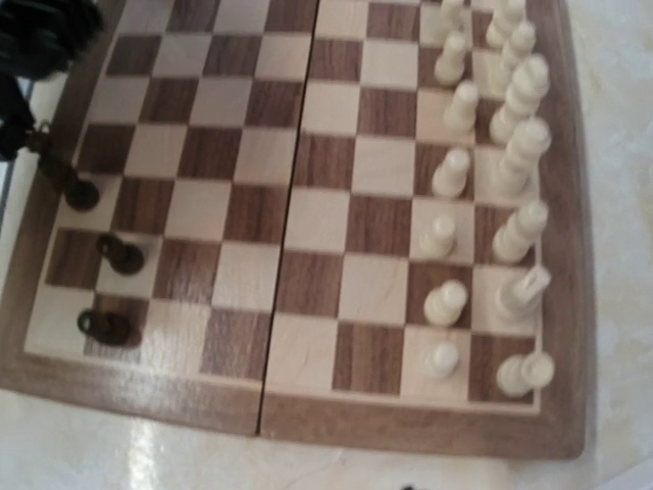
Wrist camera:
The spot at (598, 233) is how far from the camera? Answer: roughly 26.1cm
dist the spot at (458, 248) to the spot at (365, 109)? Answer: roughly 8.5cm
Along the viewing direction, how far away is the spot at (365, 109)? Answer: roughly 26.0cm
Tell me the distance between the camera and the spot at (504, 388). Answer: roughly 21.2cm
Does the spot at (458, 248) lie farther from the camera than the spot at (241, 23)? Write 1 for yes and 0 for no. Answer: 0
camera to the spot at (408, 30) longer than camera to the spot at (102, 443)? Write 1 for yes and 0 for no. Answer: 1
